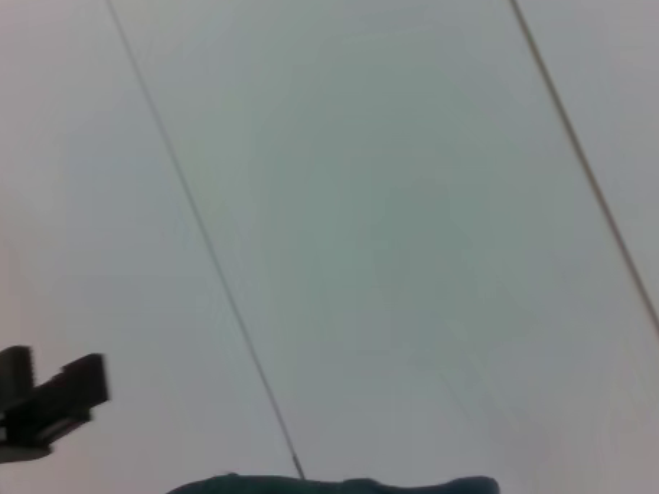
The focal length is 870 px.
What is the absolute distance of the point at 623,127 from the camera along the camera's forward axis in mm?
484

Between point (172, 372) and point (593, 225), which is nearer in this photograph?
point (593, 225)

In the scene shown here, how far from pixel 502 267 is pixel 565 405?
9.5cm

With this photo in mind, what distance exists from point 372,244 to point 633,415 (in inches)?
8.20

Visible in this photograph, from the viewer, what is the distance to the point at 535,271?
1.778ft

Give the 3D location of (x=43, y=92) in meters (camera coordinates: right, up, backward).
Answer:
(-0.277, 0.150, -0.859)

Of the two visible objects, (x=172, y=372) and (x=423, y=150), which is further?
(x=172, y=372)

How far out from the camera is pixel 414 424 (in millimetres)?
641

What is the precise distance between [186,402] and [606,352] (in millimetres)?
433

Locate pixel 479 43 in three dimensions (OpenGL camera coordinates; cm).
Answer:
(9.1, 12.4, -52.9)

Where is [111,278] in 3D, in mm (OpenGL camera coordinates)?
(-211, -31, -857)

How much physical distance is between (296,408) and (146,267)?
207 mm

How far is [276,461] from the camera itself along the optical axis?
2.481ft

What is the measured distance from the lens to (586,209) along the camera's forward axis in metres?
0.510

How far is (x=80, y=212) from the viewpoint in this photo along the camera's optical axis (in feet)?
2.835

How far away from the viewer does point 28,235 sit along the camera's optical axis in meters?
0.918

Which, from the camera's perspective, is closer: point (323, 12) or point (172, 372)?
point (323, 12)

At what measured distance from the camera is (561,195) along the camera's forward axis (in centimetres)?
51.7

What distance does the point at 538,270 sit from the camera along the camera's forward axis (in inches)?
21.26

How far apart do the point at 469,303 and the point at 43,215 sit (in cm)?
49.9

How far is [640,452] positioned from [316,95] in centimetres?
32.0
